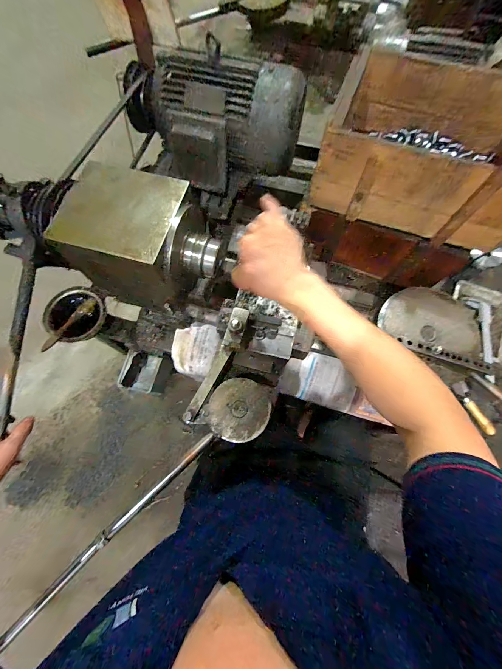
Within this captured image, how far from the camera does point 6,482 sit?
1.15m

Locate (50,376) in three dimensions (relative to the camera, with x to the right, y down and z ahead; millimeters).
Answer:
(-986, 206, 1363)

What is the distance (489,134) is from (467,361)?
1.476 ft

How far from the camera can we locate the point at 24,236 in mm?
468

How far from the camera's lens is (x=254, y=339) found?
1.495 ft

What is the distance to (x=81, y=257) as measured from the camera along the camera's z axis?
0.57 metres

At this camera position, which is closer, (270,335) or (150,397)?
(270,335)

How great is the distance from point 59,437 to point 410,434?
1.49 meters

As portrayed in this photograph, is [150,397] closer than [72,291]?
No

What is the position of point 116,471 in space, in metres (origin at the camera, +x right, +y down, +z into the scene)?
(-0.612, 0.621, 1.257)

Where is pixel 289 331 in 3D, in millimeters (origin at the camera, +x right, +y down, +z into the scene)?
(63, -5, 458)

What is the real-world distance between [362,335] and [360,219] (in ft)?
1.16

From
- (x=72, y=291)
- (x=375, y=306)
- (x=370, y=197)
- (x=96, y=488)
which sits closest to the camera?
(x=370, y=197)

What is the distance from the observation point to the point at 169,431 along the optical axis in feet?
4.35

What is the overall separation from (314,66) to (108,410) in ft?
5.22

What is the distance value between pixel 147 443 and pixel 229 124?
1.27 meters

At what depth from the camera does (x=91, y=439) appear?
1283mm

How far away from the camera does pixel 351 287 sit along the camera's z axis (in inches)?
22.23

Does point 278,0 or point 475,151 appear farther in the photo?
point 278,0

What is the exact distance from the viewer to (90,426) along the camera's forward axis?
4.234ft

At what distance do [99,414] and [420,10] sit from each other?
6.096 ft

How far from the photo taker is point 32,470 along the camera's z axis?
1.23 m

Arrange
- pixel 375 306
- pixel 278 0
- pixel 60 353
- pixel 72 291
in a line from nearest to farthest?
pixel 375 306 → pixel 72 291 → pixel 278 0 → pixel 60 353
